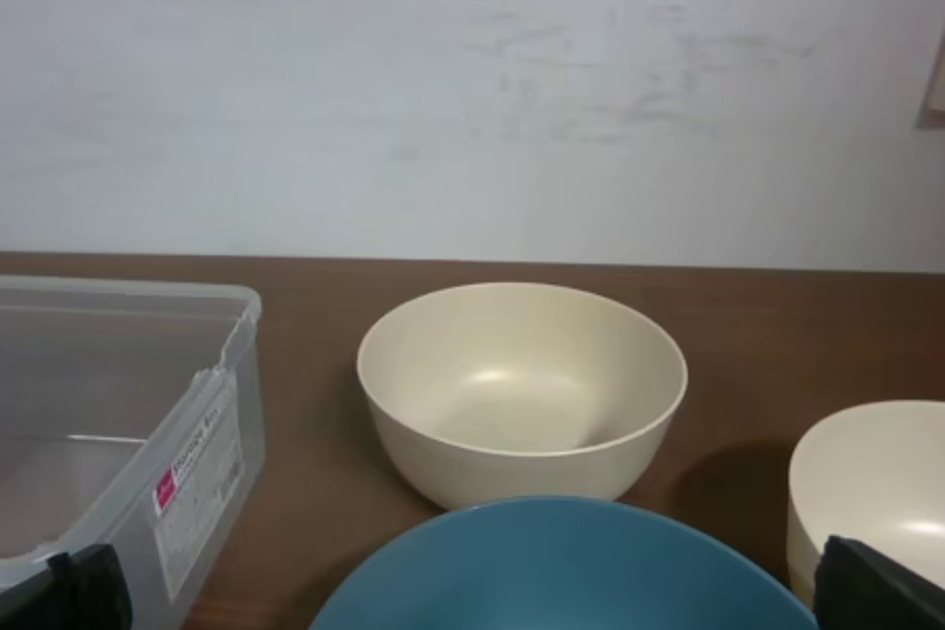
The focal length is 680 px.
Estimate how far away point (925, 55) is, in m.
0.532
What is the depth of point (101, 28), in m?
0.558
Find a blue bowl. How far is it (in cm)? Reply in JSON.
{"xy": [546, 603], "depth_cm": 26.4}
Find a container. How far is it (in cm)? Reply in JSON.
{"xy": [30, 421], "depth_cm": 40.2}
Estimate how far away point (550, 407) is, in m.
0.424
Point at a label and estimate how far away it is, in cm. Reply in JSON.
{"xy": [197, 482], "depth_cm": 28.9}
